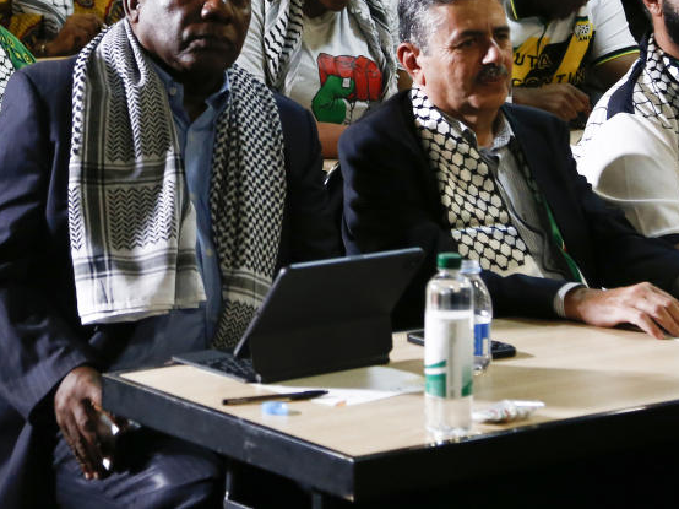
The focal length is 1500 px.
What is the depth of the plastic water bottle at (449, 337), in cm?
185.9
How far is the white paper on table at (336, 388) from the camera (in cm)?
199.7
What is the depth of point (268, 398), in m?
1.917
